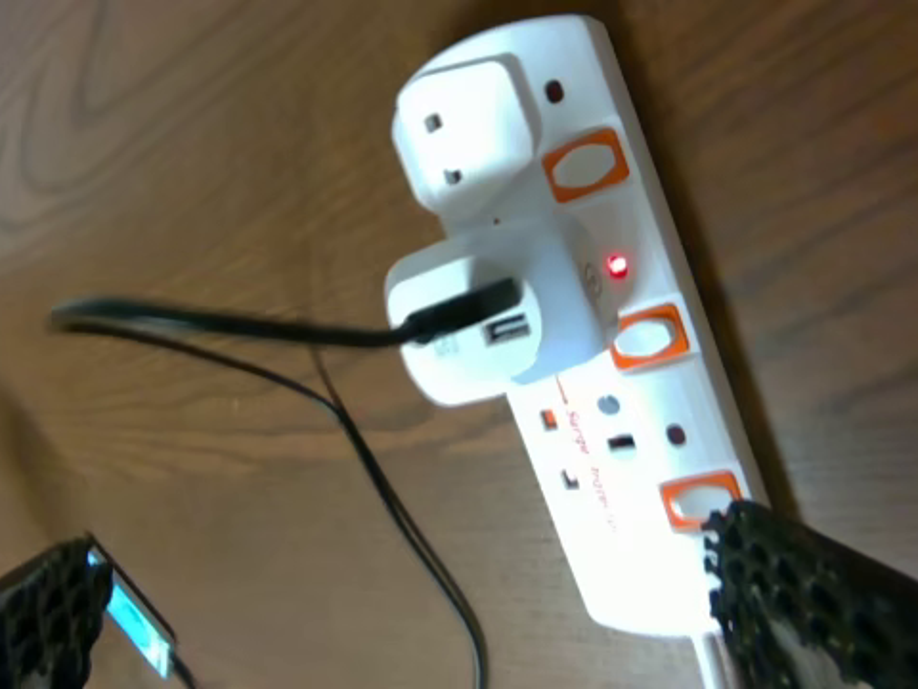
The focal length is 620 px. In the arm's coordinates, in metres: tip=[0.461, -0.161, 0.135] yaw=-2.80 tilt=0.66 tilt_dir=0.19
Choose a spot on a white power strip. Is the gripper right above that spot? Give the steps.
White power strip: pixel (632, 431)
Spot straight below the gripper: (637, 350)
Offset right in the picture ≈ 0.002 m
Offset up in the picture ≈ -0.027 m
Picture right, in the arm's axes = (cos(yaw), sin(yaw)) = (cos(-2.80), sin(-2.80)) = (-0.942, -0.335)
Picture up, in the arm's axes = (-sin(yaw), cos(yaw)) = (0.335, -0.942)
Move = offset right × picture right + offset up × picture up = 0.002 × (-0.942, -0.335) + (-0.027) × (0.335, -0.942) = (-0.011, 0.025) m
Target = tip + move = (0.461, -0.161) + (-0.011, 0.025) = (0.450, -0.136) m
Length of the move = √((-0.011)² + 0.025²) = 0.027 m
Lined up (within 0.02 m)? 0.027 ≥ 0.02, so no
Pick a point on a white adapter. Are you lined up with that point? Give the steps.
White adapter: pixel (538, 337)
Spot straight below the gripper: (637, 350)
Offset right in the picture ≈ -0.018 m
Offset up in the picture ≈ 0.010 m
Picture right, in the arm's axes = (cos(yaw), sin(yaw)) = (cos(-2.80), sin(-2.80)) = (-0.942, -0.335)
Picture up, in the arm's axes = (-sin(yaw), cos(yaw)) = (0.335, -0.942)
Move = offset right × picture right + offset up × picture up = -0.018 × (-0.942, -0.335) + 0.010 × (0.335, -0.942) = (0.020, -0.003) m
Target = tip + move = (0.461, -0.161) + (0.020, -0.003) = (0.481, -0.164) m
Length of the move = √(0.020² + (-0.003)²) = 0.02022 m
Lined up (within 0.02 m)? 0.02022 ≥ 0.02, so no
